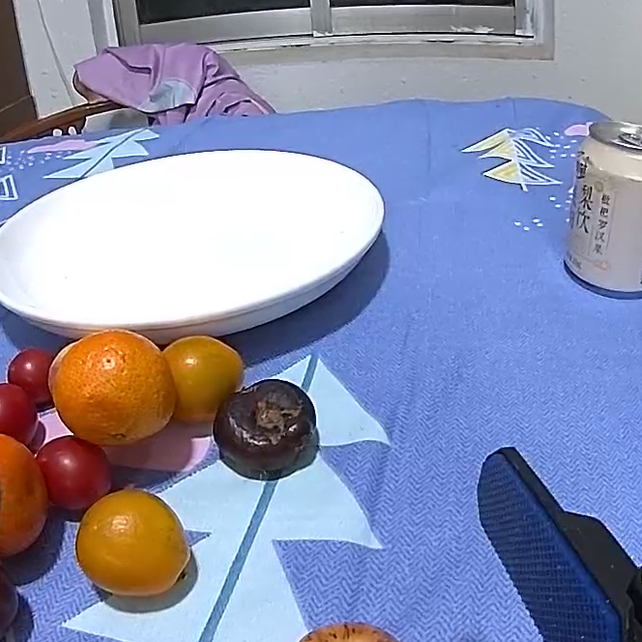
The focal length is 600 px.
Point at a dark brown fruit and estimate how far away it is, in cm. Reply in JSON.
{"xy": [266, 424], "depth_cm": 23.0}
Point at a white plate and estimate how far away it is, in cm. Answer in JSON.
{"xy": [196, 242], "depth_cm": 40.8}
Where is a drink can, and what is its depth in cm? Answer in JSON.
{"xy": [626, 171], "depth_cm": 26.8}
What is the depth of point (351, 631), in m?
0.141
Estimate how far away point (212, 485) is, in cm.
22.8
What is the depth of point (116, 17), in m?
1.541
